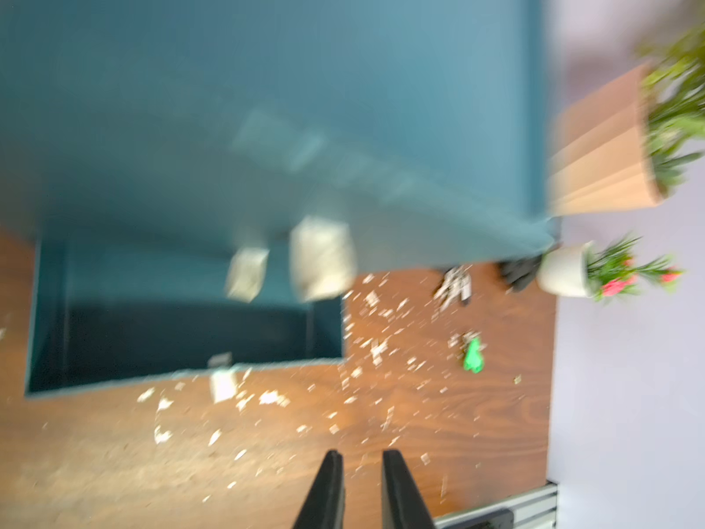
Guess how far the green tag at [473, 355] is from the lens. 0.463 m
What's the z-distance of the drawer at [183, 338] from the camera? 0.239 m
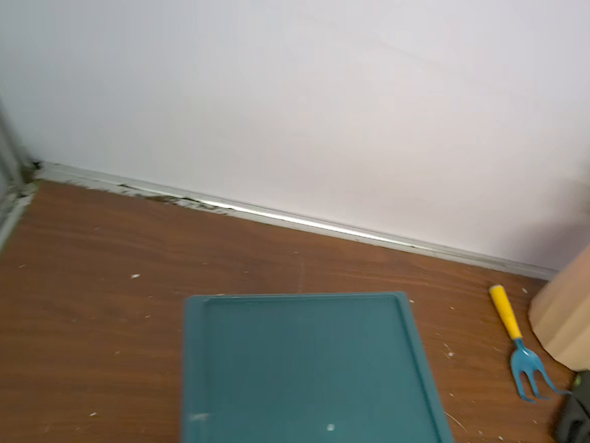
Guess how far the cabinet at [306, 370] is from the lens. 0.234 m
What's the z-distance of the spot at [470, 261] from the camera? 0.663 m
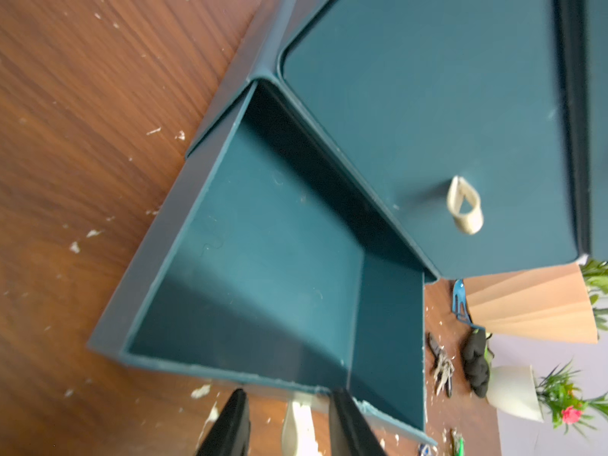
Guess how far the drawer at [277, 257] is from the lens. 0.174 m
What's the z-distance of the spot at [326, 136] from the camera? 0.117 m
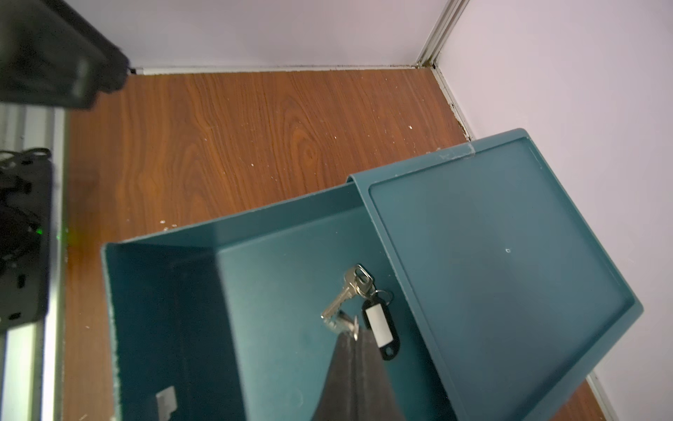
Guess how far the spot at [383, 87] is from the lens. 0.612 m
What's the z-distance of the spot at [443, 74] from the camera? 0.601 m
